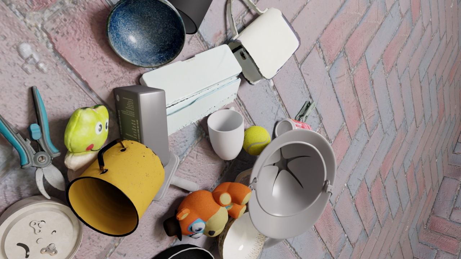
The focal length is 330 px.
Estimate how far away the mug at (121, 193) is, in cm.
45.1
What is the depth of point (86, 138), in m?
0.449
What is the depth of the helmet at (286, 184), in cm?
73.0
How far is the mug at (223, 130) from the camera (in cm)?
68.5
